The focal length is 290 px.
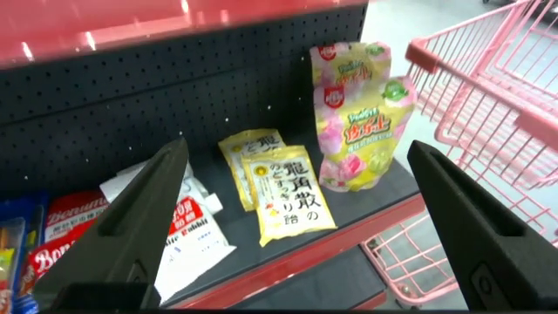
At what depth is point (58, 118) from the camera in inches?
18.03

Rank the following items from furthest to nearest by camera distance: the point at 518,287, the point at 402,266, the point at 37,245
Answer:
the point at 402,266
the point at 37,245
the point at 518,287

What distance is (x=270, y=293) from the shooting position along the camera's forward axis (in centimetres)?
80.0

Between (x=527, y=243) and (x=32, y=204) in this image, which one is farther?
(x=32, y=204)

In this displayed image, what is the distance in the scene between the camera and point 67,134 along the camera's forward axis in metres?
0.480

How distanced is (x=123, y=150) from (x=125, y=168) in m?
0.035

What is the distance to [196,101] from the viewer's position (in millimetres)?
541

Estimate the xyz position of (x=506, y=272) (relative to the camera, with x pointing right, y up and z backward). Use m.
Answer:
(0.057, -0.027, -0.071)

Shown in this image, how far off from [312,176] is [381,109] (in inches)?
6.77

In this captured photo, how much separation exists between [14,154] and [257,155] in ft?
1.320

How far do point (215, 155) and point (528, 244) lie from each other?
57.4 cm

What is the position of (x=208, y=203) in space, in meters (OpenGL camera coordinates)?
(-0.118, -0.070, -0.491)

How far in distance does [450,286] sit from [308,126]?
0.640 m

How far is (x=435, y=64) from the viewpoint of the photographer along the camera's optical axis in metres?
0.477

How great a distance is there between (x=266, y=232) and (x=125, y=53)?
0.357 meters

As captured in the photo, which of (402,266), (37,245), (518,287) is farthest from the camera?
(402,266)

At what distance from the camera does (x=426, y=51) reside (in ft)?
1.597

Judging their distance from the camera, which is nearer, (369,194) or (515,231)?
(515,231)

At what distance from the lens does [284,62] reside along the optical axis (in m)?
0.567

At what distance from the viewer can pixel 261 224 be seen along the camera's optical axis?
0.482 m

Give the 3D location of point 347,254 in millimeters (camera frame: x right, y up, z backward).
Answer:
(213, -280, -875)

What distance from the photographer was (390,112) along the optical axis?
0.465m
